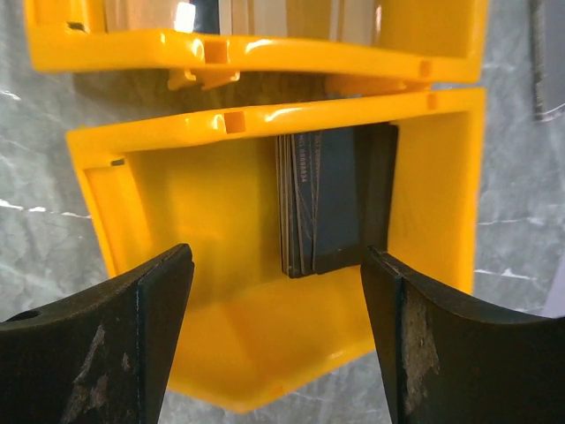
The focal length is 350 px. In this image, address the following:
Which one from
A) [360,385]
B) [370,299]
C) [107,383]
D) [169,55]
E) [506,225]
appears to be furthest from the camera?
[506,225]

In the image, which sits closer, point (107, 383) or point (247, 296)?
point (107, 383)

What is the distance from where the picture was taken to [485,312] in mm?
73

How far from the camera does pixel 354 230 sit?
0.208 m

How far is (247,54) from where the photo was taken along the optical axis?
0.366 ft

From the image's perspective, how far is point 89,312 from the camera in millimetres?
72

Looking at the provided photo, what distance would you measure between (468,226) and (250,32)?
14.7 cm

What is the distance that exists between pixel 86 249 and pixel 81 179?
5.3 cm

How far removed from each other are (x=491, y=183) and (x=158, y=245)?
0.902ft

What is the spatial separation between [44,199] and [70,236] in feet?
0.070

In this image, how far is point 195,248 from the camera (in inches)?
7.80

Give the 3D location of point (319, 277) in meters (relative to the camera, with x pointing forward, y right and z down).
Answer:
(0.222, 0.019, 0.044)

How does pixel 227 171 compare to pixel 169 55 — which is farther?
pixel 227 171

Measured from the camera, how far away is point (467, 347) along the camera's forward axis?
6.6cm

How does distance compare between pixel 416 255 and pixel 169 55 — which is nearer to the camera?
pixel 169 55

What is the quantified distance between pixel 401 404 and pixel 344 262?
0.115 meters

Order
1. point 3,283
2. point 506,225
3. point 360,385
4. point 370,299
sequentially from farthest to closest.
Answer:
point 506,225 → point 360,385 → point 3,283 → point 370,299

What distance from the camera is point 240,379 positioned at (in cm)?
15.0

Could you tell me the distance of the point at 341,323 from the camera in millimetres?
180

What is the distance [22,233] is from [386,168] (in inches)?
7.58

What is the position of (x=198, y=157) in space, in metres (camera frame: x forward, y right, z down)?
(0.188, -0.049, -0.028)

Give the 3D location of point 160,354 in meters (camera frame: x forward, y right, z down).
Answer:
(0.109, -0.041, 0.046)

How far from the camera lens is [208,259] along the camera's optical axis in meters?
0.203
